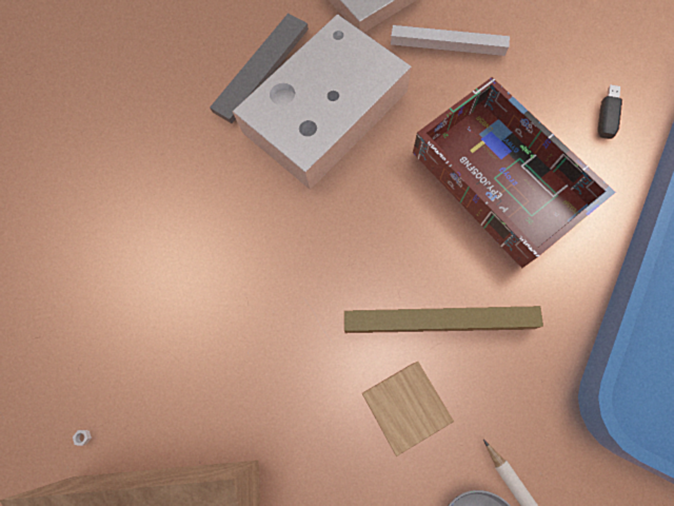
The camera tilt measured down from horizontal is 73°.
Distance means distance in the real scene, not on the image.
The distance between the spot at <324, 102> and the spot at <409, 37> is 110 mm.
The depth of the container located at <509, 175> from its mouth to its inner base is 27 mm.
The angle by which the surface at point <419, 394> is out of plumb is 90°.
